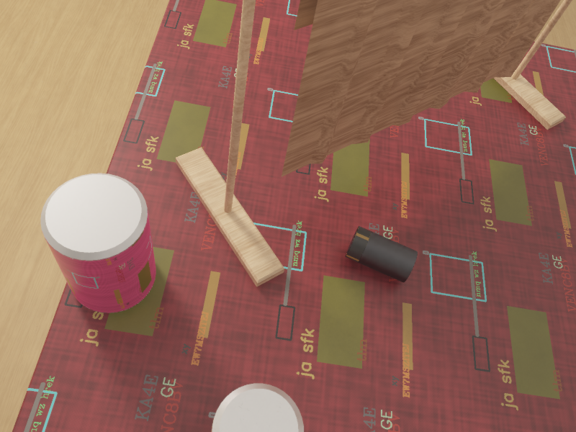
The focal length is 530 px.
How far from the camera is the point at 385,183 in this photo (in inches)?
22.63

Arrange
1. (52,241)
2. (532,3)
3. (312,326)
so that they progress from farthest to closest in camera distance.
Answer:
(532,3), (312,326), (52,241)

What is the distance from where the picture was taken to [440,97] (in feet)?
1.82

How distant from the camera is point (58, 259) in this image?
0.38 m

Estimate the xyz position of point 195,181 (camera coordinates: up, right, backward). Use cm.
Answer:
(3.5, -9.2, -52.5)

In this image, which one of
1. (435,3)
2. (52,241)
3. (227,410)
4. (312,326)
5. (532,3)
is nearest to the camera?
(227,410)

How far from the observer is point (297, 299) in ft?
1.60

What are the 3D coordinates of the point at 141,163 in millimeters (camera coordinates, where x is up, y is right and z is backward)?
(53, -150, -540)

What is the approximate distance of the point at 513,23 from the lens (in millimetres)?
515

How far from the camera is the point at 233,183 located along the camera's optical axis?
18.56 inches

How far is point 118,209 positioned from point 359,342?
0.24 metres

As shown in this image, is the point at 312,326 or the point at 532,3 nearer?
the point at 312,326

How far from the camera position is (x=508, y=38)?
1.744 feet

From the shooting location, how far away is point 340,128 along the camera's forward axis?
48.4 centimetres

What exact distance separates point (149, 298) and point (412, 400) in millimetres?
247

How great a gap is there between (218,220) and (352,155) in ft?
0.58

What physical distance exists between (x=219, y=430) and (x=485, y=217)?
0.39m

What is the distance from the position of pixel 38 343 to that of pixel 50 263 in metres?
0.19

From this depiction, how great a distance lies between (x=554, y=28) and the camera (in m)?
2.03

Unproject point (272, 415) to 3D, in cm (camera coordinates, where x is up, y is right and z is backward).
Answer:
(-11.5, -0.9, -30.4)

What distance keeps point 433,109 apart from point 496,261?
0.21 meters

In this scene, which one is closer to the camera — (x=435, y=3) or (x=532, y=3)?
(x=435, y=3)
